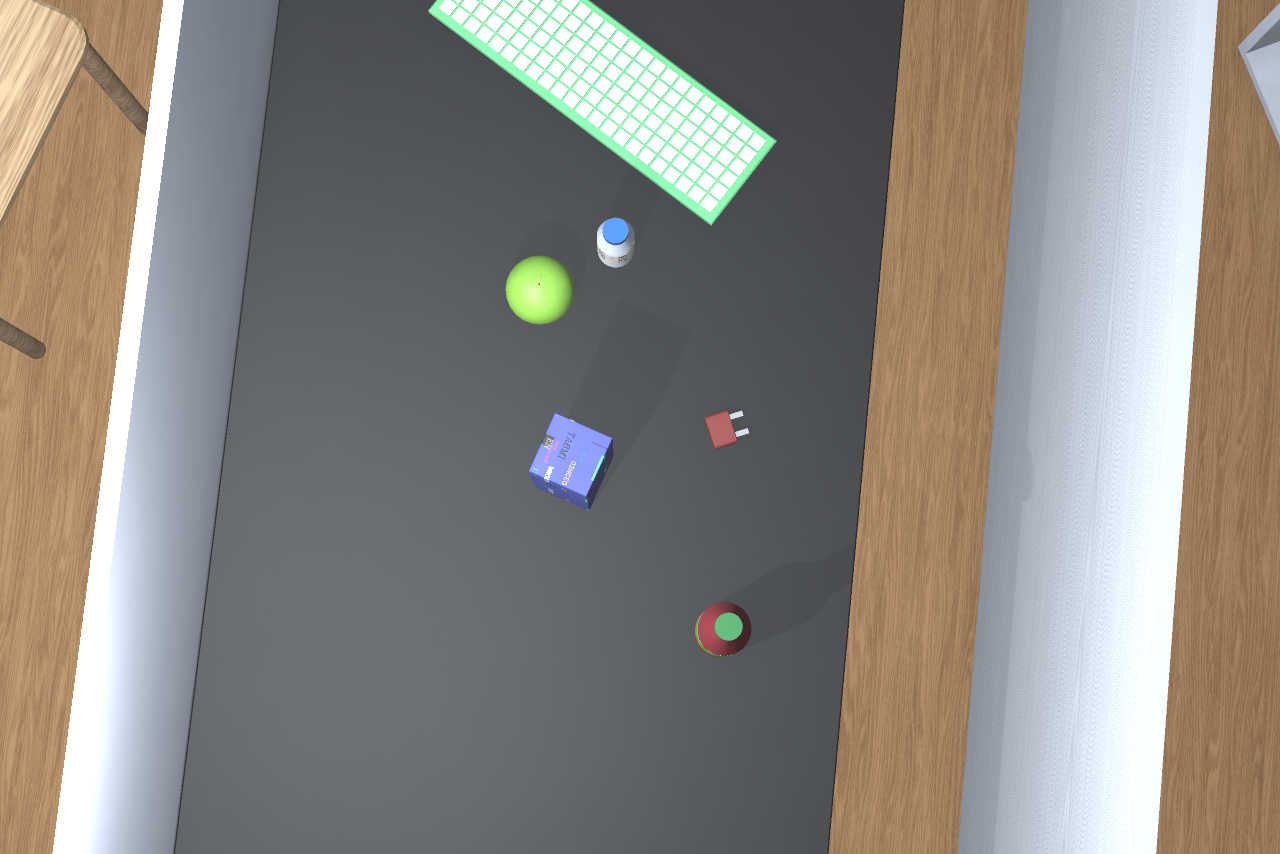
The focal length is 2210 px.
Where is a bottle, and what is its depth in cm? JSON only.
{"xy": [722, 629], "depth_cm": 238.7}
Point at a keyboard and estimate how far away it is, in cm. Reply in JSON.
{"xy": [618, 93], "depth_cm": 267.5}
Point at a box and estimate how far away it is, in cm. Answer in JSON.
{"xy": [572, 461], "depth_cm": 243.7}
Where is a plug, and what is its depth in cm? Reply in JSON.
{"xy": [723, 428], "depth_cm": 263.1}
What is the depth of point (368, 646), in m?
2.61
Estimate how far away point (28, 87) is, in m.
2.91
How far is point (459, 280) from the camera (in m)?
2.66
